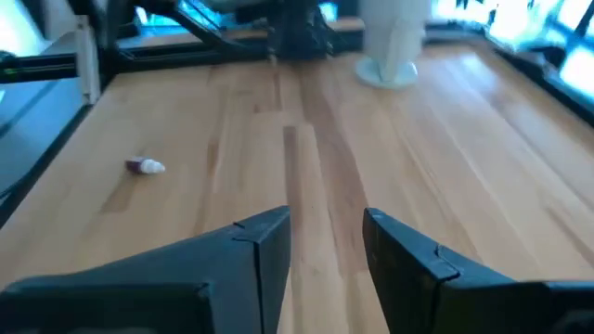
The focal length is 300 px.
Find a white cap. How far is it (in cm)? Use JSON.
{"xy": [151, 167], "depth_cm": 36.9}
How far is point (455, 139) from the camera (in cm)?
39.9
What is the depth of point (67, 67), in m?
0.570
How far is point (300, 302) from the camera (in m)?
0.257
